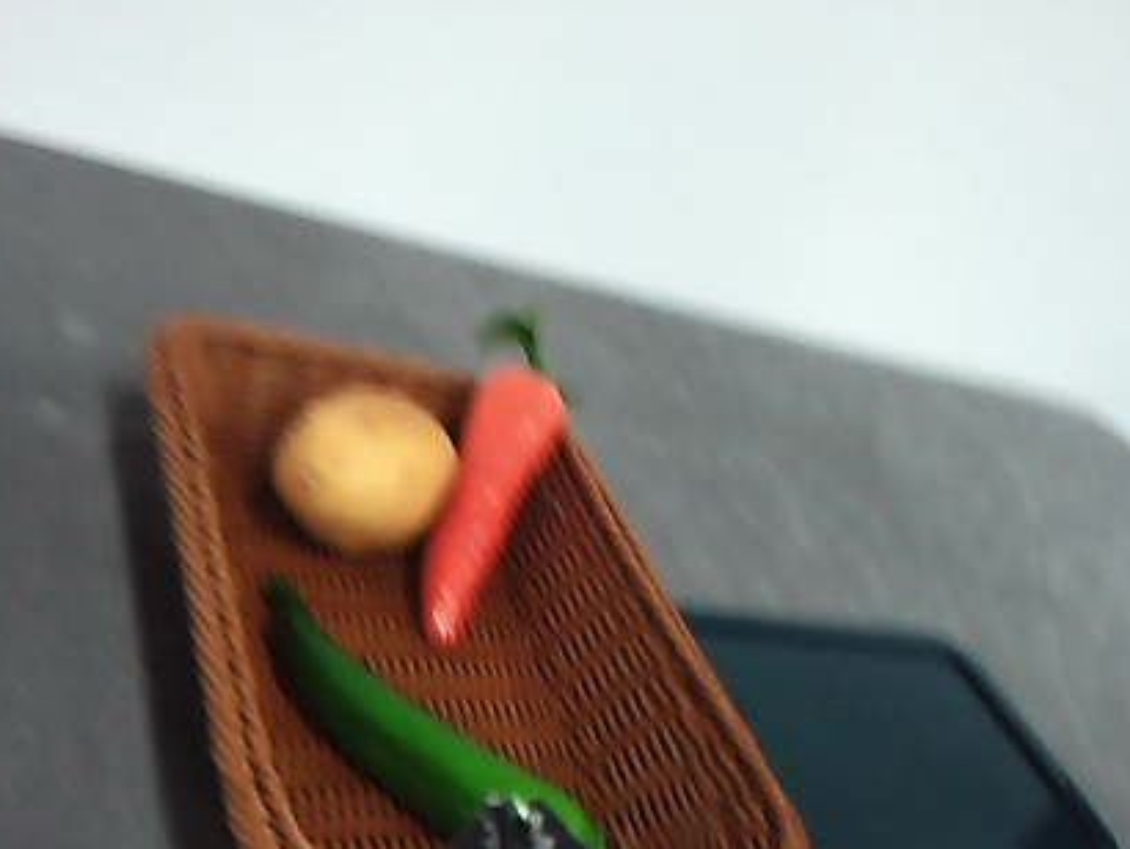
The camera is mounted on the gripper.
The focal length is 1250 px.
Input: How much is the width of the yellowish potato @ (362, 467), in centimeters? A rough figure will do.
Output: 7 cm
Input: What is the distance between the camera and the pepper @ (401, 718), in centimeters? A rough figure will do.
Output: 41 cm
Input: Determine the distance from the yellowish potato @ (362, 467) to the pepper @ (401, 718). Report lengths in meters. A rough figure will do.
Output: 0.11 m
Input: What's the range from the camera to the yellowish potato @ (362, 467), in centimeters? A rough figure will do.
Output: 47 cm
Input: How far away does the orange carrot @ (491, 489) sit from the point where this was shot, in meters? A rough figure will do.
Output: 0.52 m
